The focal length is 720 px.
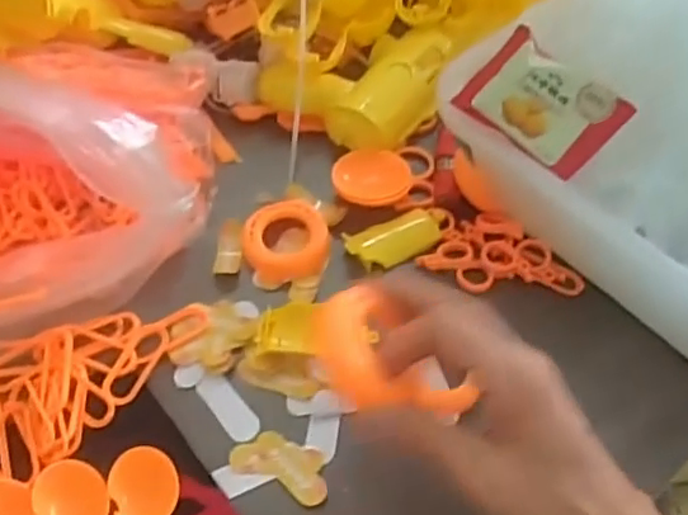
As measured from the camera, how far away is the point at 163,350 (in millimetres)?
440

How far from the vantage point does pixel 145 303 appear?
1.583 feet

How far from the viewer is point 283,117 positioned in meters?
0.553

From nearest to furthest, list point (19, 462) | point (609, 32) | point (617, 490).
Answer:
point (617, 490)
point (19, 462)
point (609, 32)

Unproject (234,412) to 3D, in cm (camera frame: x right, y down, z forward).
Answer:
(-6.4, 9.0, 42.0)

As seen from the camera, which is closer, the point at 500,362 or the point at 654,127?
the point at 500,362

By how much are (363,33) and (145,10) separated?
18.3 cm

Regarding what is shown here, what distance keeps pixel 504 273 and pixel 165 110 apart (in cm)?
26.1

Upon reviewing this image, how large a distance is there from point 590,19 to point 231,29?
26.3 centimetres

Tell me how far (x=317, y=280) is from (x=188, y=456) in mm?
140

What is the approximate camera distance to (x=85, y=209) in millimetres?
494

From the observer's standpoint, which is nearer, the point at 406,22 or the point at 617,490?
the point at 617,490

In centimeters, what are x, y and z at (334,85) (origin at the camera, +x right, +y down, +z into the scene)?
(-0.7, -13.1, 55.1)

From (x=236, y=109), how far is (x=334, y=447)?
0.282 metres

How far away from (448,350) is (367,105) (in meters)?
0.286

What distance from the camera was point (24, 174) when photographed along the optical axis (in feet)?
1.597

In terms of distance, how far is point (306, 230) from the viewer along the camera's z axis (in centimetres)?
49.9

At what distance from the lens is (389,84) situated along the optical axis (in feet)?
1.807

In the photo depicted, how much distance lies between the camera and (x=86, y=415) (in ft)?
1.347

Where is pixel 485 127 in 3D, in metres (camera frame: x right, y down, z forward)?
(0.086, -0.079, 0.441)

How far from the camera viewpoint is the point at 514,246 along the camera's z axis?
49.3 centimetres

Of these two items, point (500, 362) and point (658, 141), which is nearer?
point (500, 362)

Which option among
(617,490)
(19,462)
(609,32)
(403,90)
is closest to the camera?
(617,490)
